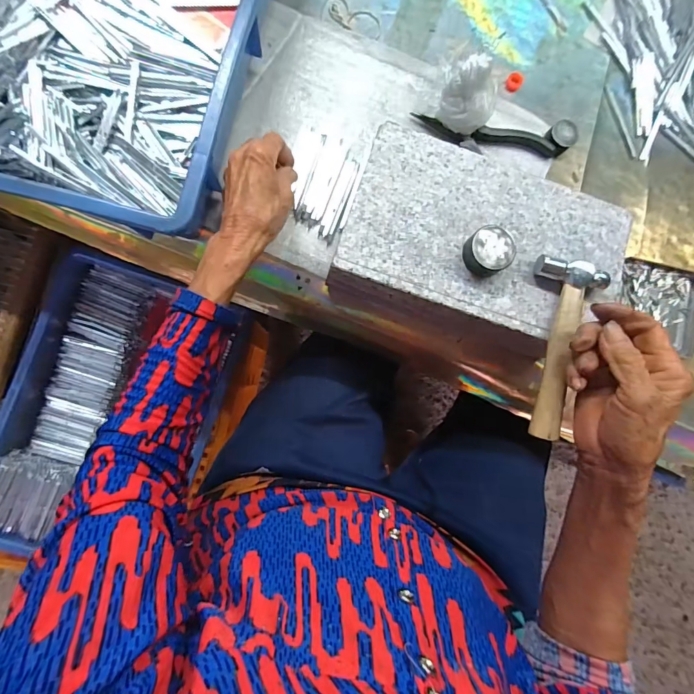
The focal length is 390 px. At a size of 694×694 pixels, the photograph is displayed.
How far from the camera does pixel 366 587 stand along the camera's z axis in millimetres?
268

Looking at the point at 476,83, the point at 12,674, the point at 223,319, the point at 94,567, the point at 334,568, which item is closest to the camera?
the point at 12,674

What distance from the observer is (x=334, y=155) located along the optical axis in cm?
41.2

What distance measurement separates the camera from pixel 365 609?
9.78 inches

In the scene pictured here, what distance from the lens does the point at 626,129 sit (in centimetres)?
45.7

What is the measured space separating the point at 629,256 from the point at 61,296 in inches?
30.10

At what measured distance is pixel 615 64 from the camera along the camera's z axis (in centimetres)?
46.3

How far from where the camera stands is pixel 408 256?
1.096 ft

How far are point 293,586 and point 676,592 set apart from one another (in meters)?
1.16

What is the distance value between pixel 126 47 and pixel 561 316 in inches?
19.04

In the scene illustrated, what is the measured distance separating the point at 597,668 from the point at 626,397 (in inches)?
8.41

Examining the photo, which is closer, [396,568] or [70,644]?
[70,644]

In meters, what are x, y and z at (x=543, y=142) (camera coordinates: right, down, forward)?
(0.218, -0.227, 0.435)

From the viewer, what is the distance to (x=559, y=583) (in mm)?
325

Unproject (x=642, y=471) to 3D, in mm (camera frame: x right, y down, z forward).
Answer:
(200, 84, 265)

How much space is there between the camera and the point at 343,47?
1.409 ft

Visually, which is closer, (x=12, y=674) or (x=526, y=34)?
(x=12, y=674)

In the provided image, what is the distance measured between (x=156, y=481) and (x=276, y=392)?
0.23 m

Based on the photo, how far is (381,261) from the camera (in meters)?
0.33

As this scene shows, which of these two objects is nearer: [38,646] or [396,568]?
[38,646]

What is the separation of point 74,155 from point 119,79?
9.0 centimetres

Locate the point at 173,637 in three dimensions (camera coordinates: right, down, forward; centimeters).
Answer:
(-9.0, 15.1, 20.3)

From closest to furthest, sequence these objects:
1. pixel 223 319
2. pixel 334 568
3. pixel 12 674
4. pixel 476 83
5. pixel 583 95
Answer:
pixel 12 674, pixel 334 568, pixel 223 319, pixel 476 83, pixel 583 95
